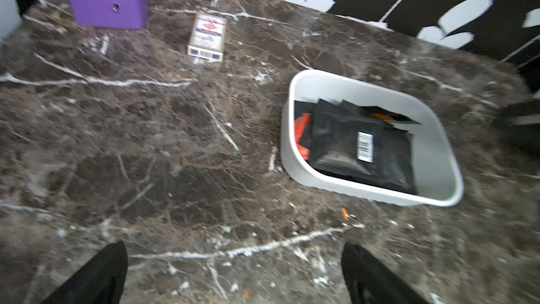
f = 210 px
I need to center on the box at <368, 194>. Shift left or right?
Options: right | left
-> right
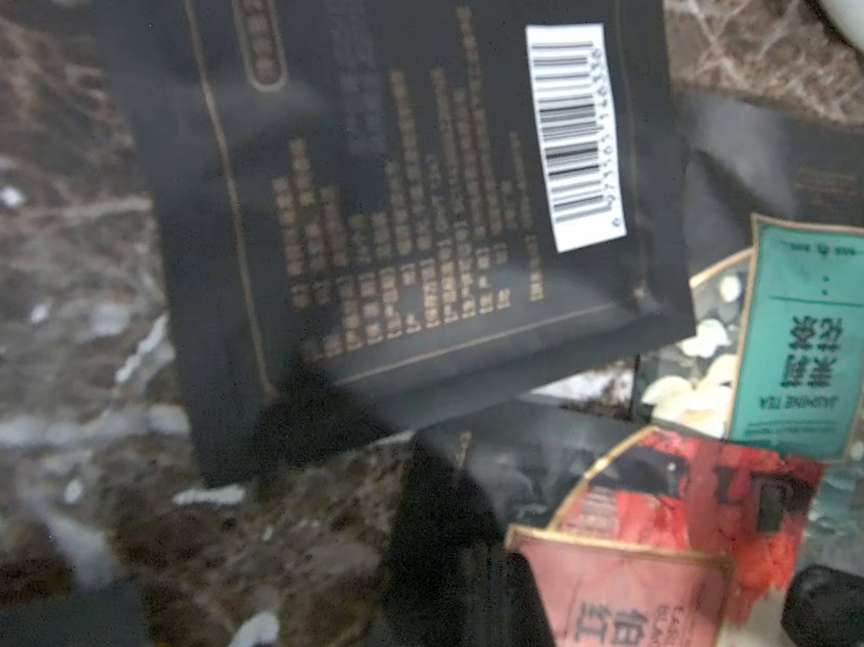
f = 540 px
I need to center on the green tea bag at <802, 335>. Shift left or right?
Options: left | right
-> right
